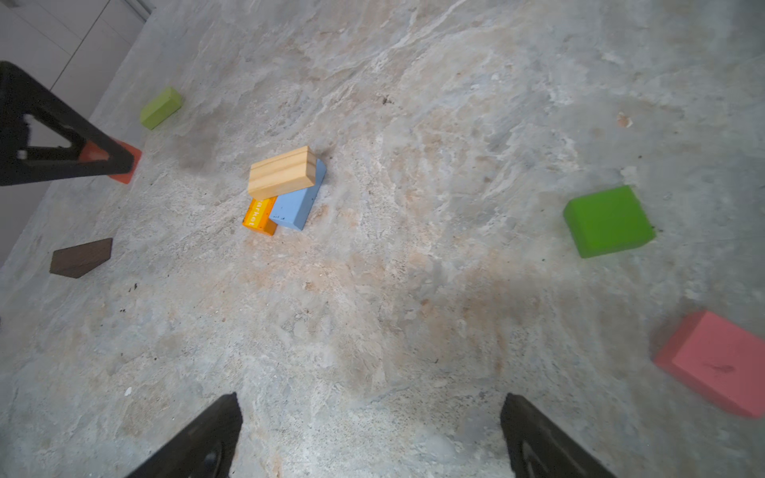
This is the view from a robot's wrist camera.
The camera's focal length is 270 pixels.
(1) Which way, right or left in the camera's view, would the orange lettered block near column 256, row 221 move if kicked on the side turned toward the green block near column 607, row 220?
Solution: left
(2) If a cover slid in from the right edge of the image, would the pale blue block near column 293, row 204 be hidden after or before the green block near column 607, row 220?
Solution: after
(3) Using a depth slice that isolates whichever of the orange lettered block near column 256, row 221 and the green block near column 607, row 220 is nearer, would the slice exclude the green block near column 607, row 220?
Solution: no
